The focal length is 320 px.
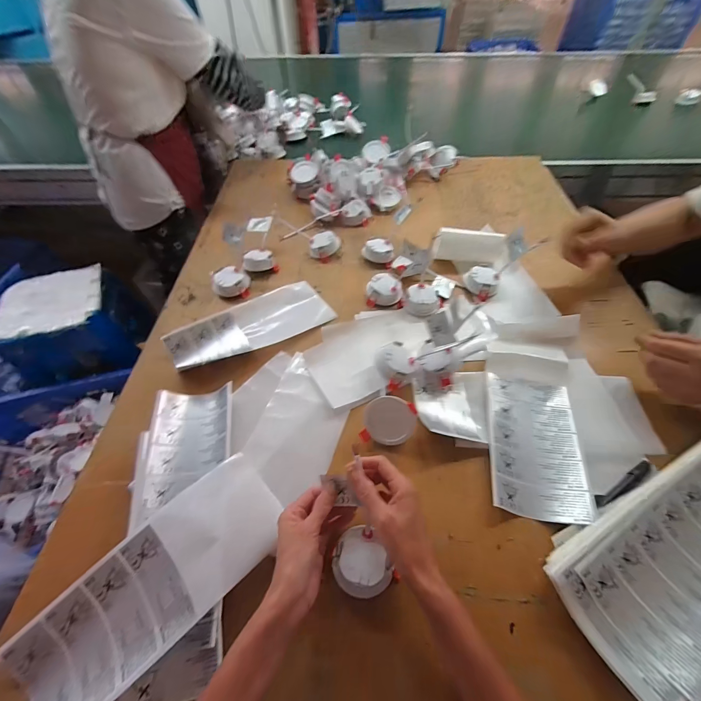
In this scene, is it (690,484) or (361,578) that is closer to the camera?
(361,578)

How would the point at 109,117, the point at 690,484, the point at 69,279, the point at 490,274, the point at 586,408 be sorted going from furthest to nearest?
the point at 69,279, the point at 109,117, the point at 490,274, the point at 586,408, the point at 690,484

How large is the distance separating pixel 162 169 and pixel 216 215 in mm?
187

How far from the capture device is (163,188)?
0.834 metres

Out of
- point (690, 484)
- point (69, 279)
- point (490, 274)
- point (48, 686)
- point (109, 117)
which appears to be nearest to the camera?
point (48, 686)

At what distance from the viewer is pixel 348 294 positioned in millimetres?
657

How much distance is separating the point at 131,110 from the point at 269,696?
41.70 inches

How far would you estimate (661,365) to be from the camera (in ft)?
1.529

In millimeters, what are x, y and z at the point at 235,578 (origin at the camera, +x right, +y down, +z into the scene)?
(-130, 257, 361)

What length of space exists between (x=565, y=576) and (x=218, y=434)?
46.1 centimetres

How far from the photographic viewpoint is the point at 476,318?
60.8 cm

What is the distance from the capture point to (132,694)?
0.323 m

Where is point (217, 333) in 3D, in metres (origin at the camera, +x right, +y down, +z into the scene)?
(-0.245, -0.032, 0.591)

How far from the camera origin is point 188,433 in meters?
0.479

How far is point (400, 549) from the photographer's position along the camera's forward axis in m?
0.320

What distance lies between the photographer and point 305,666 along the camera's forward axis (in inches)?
13.00

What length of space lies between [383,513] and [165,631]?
25.8 centimetres

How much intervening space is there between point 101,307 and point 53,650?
2.977ft

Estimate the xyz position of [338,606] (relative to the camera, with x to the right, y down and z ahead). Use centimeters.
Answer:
(-1.4, 28.9, 36.2)

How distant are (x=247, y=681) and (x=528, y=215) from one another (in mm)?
973

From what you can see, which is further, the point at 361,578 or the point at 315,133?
the point at 315,133

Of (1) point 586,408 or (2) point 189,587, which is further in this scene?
(1) point 586,408

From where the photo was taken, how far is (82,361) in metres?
0.973
